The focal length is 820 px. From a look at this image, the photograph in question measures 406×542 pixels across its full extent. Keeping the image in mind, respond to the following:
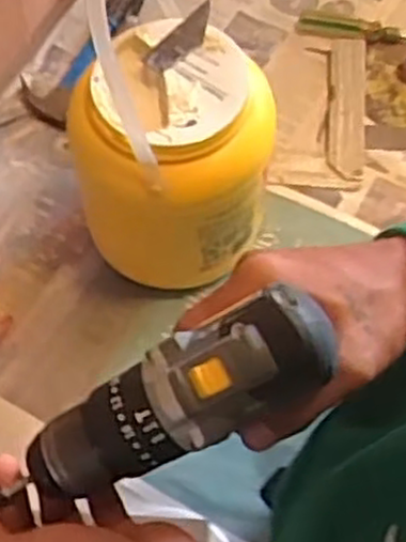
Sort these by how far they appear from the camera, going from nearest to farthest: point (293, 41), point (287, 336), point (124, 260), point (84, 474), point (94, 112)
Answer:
point (287, 336)
point (84, 474)
point (94, 112)
point (124, 260)
point (293, 41)

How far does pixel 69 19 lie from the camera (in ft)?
2.803

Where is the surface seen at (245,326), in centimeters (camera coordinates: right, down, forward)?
(1.8, 2.4, 36.6)

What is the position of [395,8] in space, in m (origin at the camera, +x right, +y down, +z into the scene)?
(0.198, -0.270, 0.837)

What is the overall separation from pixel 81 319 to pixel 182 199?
0.639 feet

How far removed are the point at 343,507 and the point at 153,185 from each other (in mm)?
256

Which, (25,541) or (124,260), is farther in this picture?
(124,260)

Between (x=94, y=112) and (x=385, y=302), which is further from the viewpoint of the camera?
(x=94, y=112)

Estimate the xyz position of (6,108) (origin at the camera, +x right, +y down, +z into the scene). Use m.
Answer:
(-0.199, -0.165, 0.810)

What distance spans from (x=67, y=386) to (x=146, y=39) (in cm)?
29.7

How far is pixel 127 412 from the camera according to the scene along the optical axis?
383 millimetres

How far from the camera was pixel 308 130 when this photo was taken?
31.14 inches

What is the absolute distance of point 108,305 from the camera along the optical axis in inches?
28.60

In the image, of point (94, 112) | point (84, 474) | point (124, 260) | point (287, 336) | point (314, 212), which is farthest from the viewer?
point (314, 212)

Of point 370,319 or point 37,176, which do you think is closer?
point 370,319

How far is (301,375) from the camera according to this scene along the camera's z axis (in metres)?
0.365

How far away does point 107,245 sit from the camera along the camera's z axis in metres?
0.661

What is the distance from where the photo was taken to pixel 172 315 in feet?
2.372

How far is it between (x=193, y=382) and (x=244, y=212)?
11.10 inches

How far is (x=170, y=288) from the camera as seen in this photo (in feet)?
2.359

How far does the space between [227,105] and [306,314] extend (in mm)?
242

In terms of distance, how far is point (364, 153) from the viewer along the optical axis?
77.1 centimetres

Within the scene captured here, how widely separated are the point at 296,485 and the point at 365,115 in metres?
0.429
